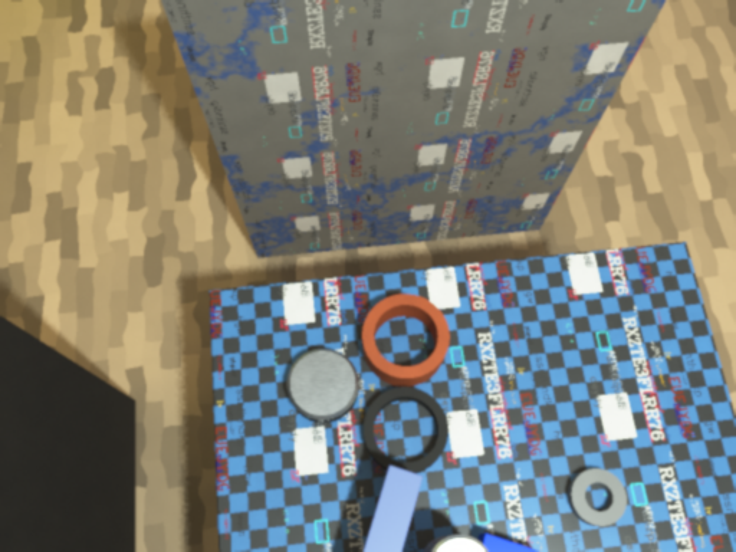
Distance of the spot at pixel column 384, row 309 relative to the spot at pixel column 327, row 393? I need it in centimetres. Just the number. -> 12.0
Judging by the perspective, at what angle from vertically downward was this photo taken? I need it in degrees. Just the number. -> 20
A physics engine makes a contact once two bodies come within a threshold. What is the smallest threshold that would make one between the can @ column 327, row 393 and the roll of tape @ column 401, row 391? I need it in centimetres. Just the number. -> 1.9
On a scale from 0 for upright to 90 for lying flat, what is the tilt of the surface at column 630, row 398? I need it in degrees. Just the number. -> 90
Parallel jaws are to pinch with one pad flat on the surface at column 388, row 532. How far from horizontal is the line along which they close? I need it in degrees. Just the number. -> 90
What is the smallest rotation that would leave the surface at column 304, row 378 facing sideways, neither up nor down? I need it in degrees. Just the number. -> 90
